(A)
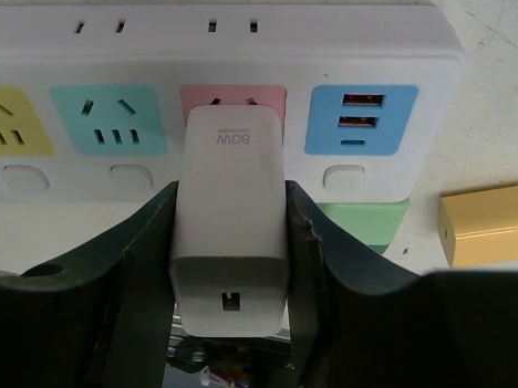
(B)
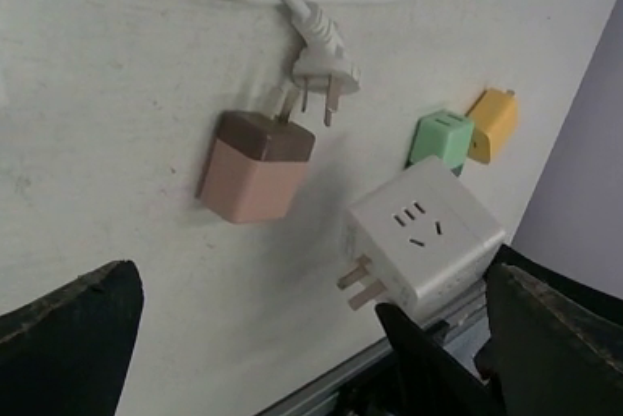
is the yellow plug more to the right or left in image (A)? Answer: right
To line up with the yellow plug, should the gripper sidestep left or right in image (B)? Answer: right
